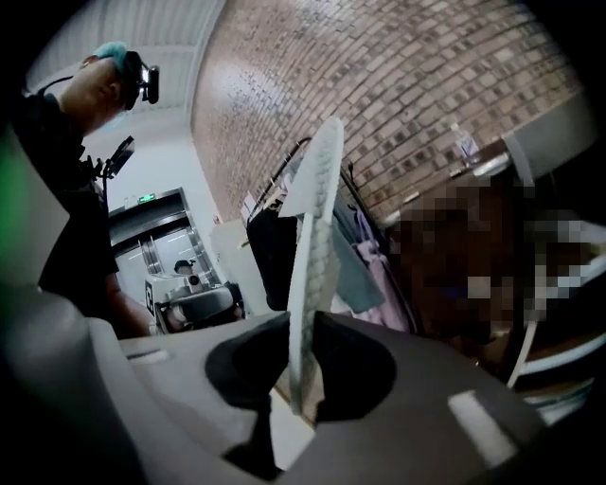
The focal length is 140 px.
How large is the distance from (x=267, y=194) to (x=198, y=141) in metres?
3.05

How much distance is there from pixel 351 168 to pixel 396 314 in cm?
56.2

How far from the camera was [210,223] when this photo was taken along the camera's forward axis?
2423 mm

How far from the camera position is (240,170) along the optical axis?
1468 mm

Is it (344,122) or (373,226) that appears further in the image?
(344,122)

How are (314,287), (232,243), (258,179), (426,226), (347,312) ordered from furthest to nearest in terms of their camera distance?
(232,243)
(258,179)
(347,312)
(426,226)
(314,287)

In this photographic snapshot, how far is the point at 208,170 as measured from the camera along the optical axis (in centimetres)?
227.1

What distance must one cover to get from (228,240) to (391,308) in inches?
72.17

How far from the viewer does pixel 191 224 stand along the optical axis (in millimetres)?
2231

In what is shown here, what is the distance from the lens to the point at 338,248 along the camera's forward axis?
0.38 m

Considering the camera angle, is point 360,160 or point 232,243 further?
point 232,243

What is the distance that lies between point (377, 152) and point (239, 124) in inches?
57.74

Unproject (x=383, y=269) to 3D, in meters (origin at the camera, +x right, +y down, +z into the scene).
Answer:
(0.270, 0.094, 0.457)

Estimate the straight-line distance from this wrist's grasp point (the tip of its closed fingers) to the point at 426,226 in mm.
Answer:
280

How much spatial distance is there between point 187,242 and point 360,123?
3009 mm

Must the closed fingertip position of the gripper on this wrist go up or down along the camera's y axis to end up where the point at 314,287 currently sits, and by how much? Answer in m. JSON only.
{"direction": "up", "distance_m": 0.022}

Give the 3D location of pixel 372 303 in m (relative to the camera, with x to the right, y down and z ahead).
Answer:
(0.187, 0.169, 0.359)

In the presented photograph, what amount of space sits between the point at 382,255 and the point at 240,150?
168.7 centimetres

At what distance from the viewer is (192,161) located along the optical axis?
2430mm

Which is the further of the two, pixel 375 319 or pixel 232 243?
pixel 232 243

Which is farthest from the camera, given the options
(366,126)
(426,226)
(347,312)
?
(366,126)

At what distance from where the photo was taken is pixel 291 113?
78.1 centimetres

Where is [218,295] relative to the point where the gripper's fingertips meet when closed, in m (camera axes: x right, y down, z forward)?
(-0.089, 0.005, 0.033)

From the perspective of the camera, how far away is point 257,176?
1299 mm

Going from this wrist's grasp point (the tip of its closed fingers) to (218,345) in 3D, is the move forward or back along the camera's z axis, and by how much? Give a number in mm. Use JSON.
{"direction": "back", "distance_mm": 56}

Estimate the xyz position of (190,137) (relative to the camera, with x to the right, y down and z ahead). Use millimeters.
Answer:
(-2789, -2560, 2474)

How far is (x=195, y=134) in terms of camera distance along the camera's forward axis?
90.57 inches
